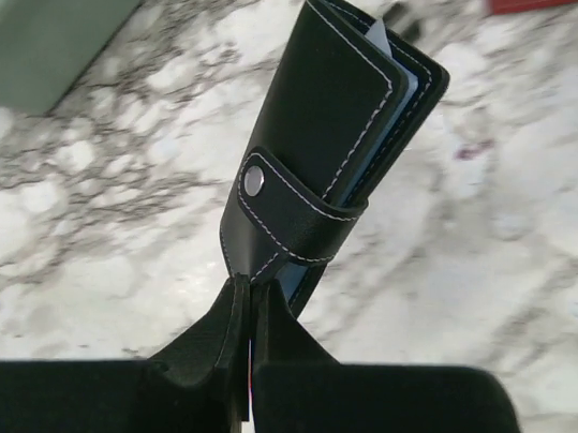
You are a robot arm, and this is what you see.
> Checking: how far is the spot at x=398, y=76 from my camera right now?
10.2 centimeters
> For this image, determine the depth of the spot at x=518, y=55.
27.5 centimeters
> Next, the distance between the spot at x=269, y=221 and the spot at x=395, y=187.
16.8 centimeters
